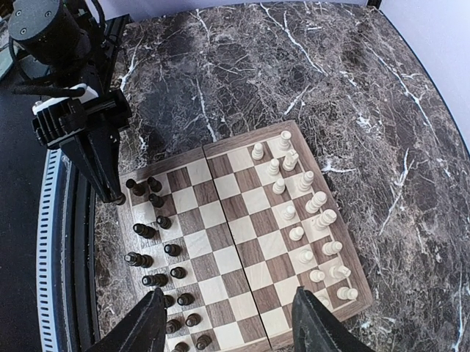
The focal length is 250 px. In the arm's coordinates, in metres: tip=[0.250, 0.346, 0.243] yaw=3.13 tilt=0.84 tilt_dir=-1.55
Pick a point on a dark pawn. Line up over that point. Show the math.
Dark pawn: at (137, 190)
Where the gripper would land: (235, 284)
Offset right in the picture ~ -0.130 m
Offset up in the picture ~ 0.118 m
Picture right, in the arm's axes = (cos(yaw), sin(yaw)) = (cos(3.13), sin(3.13)) = (-1.000, 0.012)
Picture up, in the arm's axes = (-sin(yaw), cos(yaw)) = (-0.012, -1.000)
Move = offset right * picture right + offset up * picture up = -0.130 * (-1.000, 0.012) + 0.118 * (-0.012, -1.000) = (0.129, -0.120) m
Goal = tip + move = (0.250, 0.346) + (0.129, -0.120) = (0.379, 0.226) m
Distance to move = sqrt(0.129**2 + (-0.120)**2) = 0.176 m
Lined up already (within 0.02 m)? 0.176 >= 0.02, so no
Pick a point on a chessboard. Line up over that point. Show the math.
Chessboard: at (230, 230)
Where the gripper would land: (235, 284)
Offset right in the picture ~ -0.005 m
Offset up in the picture ~ 0.068 m
Picture right, in the arm's axes = (cos(yaw), sin(yaw)) = (cos(3.13), sin(3.13)) = (-1.000, 0.012)
Picture up, in the arm's axes = (-sin(yaw), cos(yaw)) = (-0.012, -1.000)
Move = offset right * picture right + offset up * picture up = -0.005 * (-1.000, 0.012) + 0.068 * (-0.012, -1.000) = (0.004, -0.068) m
Goal = tip + move = (0.250, 0.346) + (0.004, -0.068) = (0.254, 0.278) m
Distance to move = sqrt(0.004**2 + (-0.068)**2) = 0.068 m
Lined up already (within 0.02 m)? 0.068 >= 0.02, so no
